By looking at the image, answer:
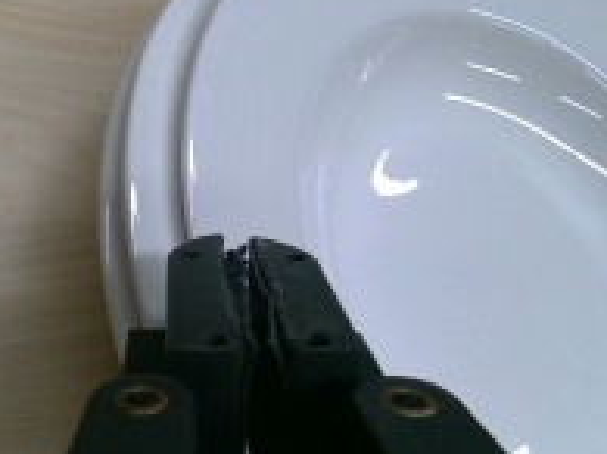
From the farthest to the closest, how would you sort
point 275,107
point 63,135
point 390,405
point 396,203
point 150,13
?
point 150,13, point 396,203, point 63,135, point 275,107, point 390,405

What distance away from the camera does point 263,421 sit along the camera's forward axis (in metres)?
0.079

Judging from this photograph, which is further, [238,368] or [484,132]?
[484,132]

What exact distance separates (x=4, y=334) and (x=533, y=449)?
0.139m

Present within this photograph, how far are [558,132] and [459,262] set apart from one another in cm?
5.9

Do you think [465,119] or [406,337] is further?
[465,119]

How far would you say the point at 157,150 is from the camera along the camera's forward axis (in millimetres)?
114

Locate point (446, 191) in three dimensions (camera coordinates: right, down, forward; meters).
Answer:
(0.038, -0.010, 0.199)

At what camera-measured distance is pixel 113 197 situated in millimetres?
109

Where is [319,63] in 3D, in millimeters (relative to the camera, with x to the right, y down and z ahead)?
(3, -39, 166)

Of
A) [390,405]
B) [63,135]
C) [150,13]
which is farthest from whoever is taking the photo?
[150,13]

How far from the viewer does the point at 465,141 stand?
0.206m

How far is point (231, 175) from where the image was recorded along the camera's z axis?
0.415 ft

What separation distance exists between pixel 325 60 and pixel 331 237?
4.2 cm

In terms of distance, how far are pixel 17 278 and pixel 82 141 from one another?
0.044m

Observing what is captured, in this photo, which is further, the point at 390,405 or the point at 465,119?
the point at 465,119

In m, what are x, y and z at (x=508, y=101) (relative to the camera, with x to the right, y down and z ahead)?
(0.058, -0.036, 0.213)

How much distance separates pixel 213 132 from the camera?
126 mm

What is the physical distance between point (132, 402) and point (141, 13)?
16.5cm

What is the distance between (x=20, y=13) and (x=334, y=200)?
0.322 ft

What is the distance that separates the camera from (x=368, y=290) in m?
0.174

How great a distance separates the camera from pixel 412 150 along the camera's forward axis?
0.194 meters

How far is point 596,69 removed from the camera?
216 mm
